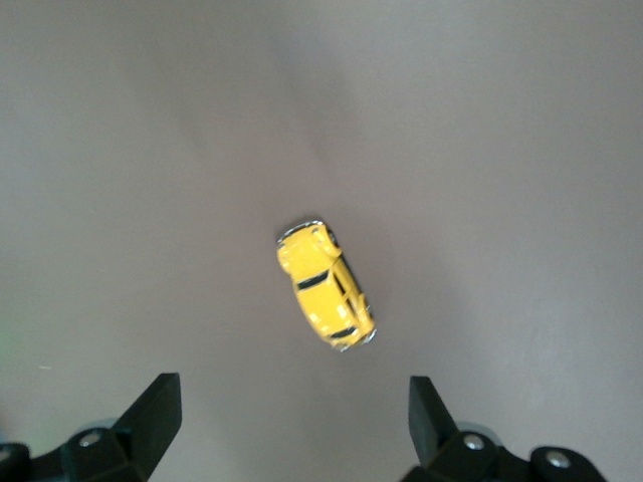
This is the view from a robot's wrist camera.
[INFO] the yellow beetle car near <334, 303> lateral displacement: 0.02 meters to the right
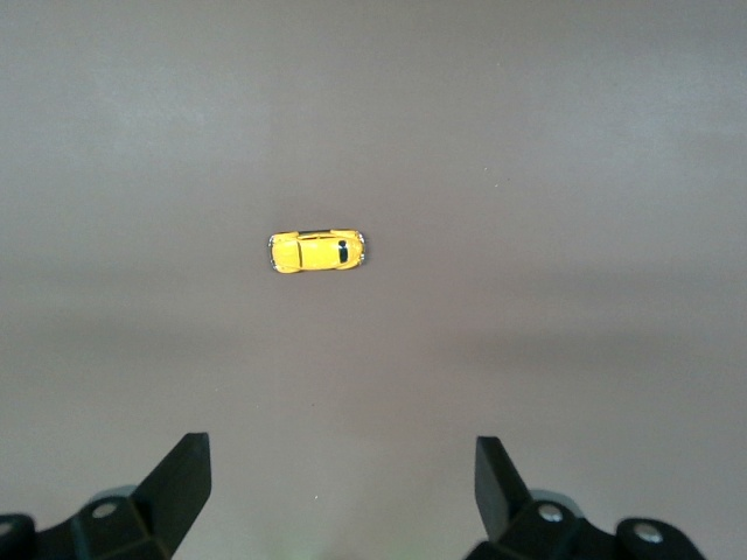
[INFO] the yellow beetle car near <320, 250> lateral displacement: 0.05 meters to the left
